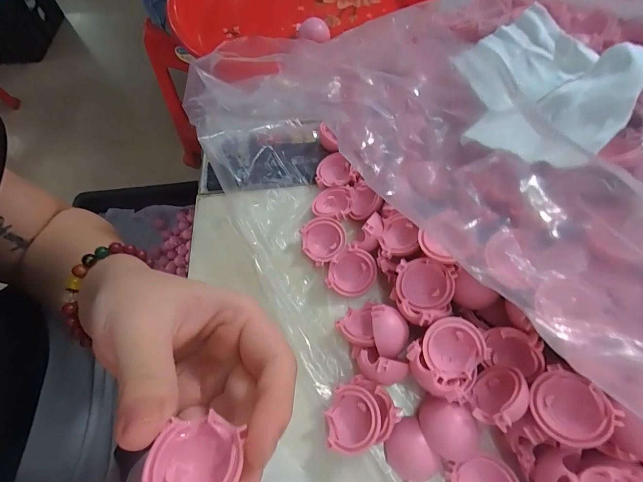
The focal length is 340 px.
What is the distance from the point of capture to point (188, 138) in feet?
3.654

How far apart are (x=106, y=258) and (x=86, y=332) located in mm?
46

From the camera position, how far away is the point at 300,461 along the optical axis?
0.580 feet

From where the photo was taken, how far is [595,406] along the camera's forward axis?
150 millimetres

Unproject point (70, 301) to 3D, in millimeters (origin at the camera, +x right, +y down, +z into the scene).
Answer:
(-152, 37, 206)

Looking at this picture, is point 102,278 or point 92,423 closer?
point 102,278

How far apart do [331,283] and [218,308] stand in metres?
0.074

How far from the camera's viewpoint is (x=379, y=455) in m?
0.177

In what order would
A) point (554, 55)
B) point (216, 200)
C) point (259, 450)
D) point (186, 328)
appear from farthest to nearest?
point (216, 200) → point (554, 55) → point (186, 328) → point (259, 450)

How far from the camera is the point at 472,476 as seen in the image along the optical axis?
166mm

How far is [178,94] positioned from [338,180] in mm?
935

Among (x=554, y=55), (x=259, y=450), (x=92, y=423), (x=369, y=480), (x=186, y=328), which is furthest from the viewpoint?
(x=92, y=423)

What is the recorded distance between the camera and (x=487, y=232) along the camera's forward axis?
0.563 feet

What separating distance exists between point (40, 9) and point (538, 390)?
2007mm

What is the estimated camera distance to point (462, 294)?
181 millimetres

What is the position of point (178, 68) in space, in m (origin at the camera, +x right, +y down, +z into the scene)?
(-0.366, -0.442, 0.871)

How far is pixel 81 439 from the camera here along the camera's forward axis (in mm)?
283

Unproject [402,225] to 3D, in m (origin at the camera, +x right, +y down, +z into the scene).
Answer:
(0.049, -0.010, 0.208)

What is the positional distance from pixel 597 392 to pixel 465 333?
0.183ft

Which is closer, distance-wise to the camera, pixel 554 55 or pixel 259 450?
pixel 259 450

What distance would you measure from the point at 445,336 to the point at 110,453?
0.295m

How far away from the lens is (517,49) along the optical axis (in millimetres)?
207
